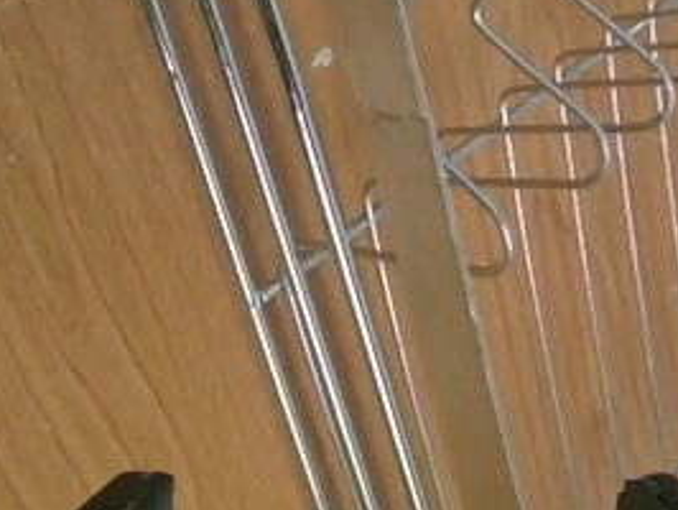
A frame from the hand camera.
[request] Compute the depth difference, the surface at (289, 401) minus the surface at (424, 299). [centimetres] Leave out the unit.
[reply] 13
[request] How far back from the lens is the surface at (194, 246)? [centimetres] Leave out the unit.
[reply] 26
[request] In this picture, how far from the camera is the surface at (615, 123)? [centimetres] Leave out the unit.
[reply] 39
